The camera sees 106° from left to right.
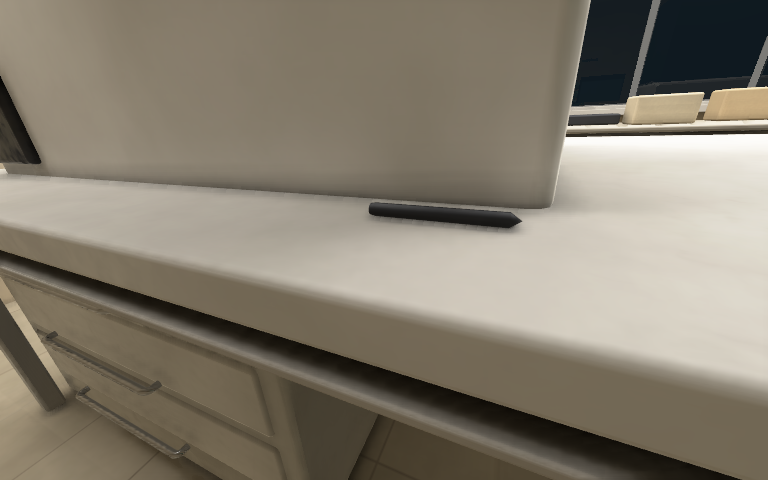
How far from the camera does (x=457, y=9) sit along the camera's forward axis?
0.841ft

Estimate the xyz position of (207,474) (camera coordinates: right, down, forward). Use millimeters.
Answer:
(-474, 629, 782)

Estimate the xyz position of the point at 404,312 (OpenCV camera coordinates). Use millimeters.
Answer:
(11, 38, 152)

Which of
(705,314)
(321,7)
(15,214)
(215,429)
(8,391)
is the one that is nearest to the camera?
(705,314)

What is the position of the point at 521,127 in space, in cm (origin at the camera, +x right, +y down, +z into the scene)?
(12.7, -10.4, 27.0)

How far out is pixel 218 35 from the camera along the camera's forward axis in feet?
1.18

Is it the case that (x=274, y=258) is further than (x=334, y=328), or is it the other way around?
(x=274, y=258)

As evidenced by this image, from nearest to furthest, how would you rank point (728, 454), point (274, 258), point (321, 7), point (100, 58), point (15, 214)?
point (728, 454), point (274, 258), point (321, 7), point (15, 214), point (100, 58)

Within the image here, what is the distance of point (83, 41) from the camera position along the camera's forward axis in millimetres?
461

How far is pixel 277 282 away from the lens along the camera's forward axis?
185 millimetres

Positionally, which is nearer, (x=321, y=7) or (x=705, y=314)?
(x=705, y=314)

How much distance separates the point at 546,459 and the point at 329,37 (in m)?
0.39

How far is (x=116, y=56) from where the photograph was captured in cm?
44.5

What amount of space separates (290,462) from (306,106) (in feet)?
2.06

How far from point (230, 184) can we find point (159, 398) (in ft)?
1.98

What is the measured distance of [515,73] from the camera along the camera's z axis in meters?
0.26

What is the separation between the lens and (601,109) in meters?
2.36

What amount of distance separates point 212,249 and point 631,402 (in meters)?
0.27

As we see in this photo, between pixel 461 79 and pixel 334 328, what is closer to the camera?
pixel 334 328

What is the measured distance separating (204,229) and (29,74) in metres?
0.65

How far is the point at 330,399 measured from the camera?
24.16 inches

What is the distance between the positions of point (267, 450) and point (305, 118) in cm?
60.5

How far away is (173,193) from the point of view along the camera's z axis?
440mm
